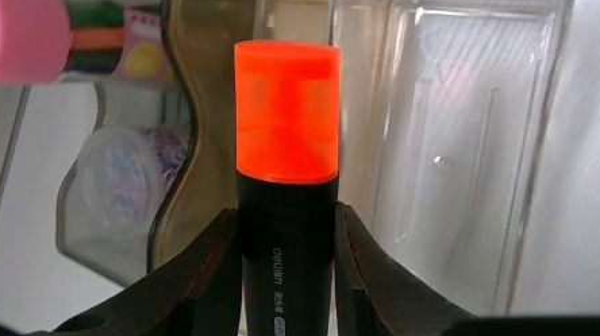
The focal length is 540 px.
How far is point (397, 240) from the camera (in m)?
0.261
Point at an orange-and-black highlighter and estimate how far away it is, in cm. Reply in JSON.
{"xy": [287, 81], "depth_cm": 12.4}
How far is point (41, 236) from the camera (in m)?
0.414
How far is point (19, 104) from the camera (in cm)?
41.3
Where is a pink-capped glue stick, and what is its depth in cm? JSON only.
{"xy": [23, 31], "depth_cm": 20.0}
